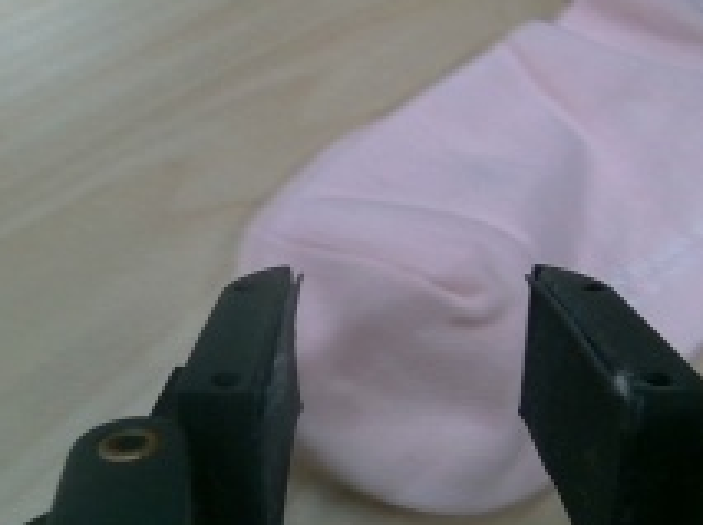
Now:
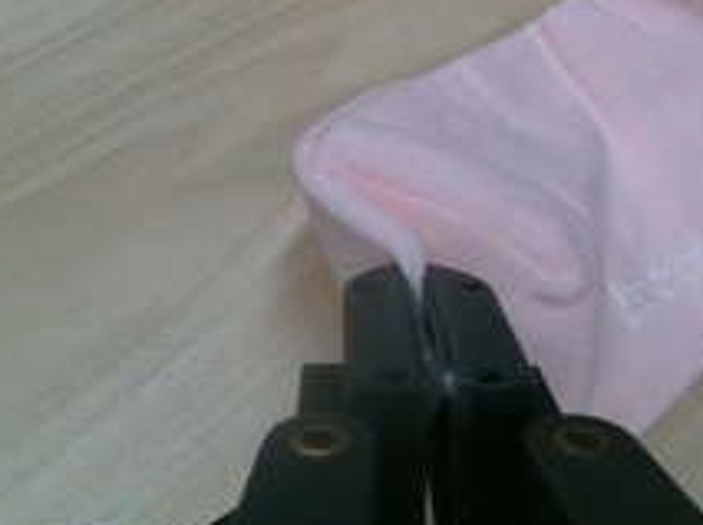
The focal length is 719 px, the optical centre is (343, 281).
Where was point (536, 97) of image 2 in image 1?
[503, 119]
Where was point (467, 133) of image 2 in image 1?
[438, 154]
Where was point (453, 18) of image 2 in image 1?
[421, 55]
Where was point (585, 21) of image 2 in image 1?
[546, 49]
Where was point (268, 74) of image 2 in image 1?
[247, 112]
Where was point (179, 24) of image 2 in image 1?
[161, 72]
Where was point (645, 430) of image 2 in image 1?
hidden
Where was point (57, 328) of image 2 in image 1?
[44, 355]
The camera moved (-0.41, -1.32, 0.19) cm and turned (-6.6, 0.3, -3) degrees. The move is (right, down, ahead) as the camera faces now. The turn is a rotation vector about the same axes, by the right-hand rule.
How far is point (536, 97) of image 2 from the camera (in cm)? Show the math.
In image 1: (503, 119)
Lens distortion: small
Corrected for the turn = (503, 119) rotated by (6.6, -0.3, 3) degrees = (515, 38)
Shift in y = 38 - 97 = -59 px
Pixels from centre = 38 - 281 = -243 px
Depth = (focal length · move down - pixels from centre · move ahead) / shift = (719 · (-1.32) - (-243) · 0.19) / (-59) = (-949.08 - (-46.17)) / (-59) = -902.91 / (-59) = 15.3 cm
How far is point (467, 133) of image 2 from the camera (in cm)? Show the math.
In image 1: (438, 154)
Lens distortion: small
Corrected for the turn = (438, 154) rotated by (6.6, -0.3, 3) degrees = (446, 72)
Shift in y = 72 - 133 = -61 px
Pixels from centre = 72 - 281 = -209 px
Depth = (focal length · move down - pixels from centre · move ahead) / shift = (719 · (-1.32) - (-209) · 0.19) / (-61) = (-949.08 - (-39.71)) / (-61) = -909.37 / (-61) = 14.9 cm
